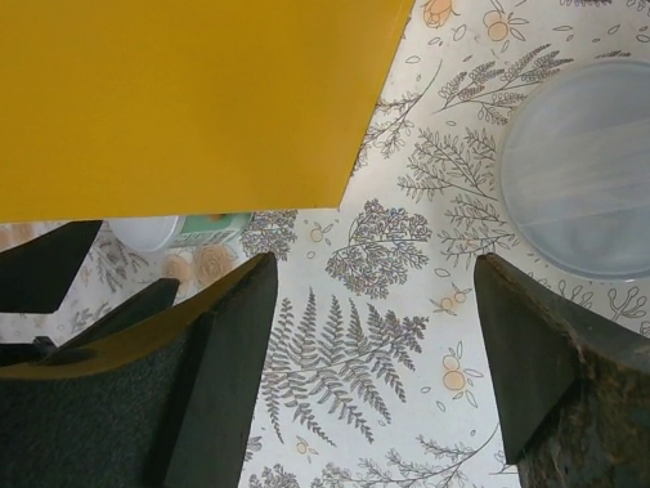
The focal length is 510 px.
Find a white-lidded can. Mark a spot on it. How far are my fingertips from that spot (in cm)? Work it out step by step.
Where the fingertips would meet: at (376, 264), depth ≈ 14.9 cm
White-lidded can: at (147, 234), depth ≈ 30.2 cm
Ahead = object depth - fingertip depth = 30.2 - 14.9 = 15.3 cm
Right of the fingertips ≈ -13.9 cm
Down from the fingertips ≈ 0.2 cm
Distance = √(ahead² + right² + down²) = √(15.3² + (-13.9)² + 0.2²) = 20.7 cm
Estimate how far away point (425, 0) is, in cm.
28.8
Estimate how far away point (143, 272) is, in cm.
40.7
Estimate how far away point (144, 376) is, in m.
0.07
